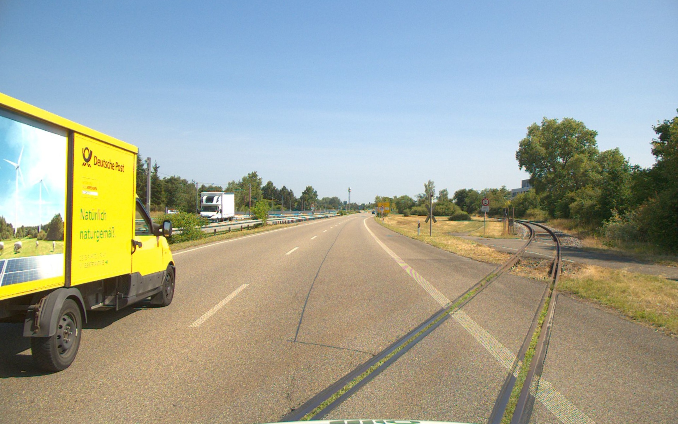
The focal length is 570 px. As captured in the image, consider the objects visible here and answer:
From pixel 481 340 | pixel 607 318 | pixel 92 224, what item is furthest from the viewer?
pixel 607 318

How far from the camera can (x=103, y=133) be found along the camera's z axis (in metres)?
5.96

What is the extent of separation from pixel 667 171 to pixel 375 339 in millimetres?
20713

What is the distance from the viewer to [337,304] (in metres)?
8.62

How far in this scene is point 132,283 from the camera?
22.9ft

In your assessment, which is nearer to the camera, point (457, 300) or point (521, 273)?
point (457, 300)

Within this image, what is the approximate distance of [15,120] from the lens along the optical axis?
4.42m

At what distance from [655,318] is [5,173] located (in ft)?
25.8

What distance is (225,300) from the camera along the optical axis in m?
8.96

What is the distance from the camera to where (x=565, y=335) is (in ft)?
22.1

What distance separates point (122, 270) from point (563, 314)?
5.98 m

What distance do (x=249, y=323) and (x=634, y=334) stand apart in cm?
472

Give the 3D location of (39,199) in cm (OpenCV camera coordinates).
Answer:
(-254, -7, 475)

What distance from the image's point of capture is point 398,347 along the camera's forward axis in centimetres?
625

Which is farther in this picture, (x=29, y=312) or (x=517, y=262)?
(x=517, y=262)

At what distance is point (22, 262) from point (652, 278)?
40.1ft

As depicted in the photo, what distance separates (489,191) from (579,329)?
38.9 metres

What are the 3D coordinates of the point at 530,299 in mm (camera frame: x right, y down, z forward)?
(3098, 1438, 9497)

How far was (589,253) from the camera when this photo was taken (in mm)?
19110

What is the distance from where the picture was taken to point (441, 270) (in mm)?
13768

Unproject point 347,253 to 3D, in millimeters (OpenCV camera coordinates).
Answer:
(101, 1389, 18338)

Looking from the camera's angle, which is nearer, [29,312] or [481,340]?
[29,312]

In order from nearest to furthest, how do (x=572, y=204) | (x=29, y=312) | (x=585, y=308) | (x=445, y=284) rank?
(x=29, y=312)
(x=585, y=308)
(x=445, y=284)
(x=572, y=204)
